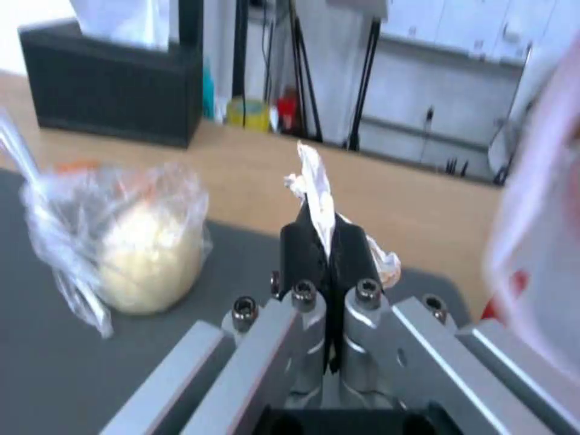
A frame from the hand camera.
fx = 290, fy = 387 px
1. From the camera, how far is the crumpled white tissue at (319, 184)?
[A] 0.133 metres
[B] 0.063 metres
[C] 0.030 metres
[A] 0.133 metres
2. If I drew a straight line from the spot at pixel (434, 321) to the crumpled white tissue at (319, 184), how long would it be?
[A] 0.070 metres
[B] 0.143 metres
[A] 0.070 metres
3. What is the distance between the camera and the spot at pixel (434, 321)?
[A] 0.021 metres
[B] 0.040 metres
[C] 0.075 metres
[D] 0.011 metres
[C] 0.075 metres
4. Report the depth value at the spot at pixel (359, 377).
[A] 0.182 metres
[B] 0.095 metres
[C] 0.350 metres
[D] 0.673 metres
[B] 0.095 metres
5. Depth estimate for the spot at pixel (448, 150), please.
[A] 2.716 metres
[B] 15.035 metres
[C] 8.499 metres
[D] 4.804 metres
[A] 2.716 metres
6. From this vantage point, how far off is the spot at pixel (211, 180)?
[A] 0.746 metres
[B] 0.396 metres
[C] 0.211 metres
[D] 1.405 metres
[B] 0.396 metres
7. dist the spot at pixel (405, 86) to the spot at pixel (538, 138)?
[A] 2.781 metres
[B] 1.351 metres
[A] 2.781 metres
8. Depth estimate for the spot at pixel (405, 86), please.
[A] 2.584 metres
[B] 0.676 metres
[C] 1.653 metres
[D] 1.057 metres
[A] 2.584 metres
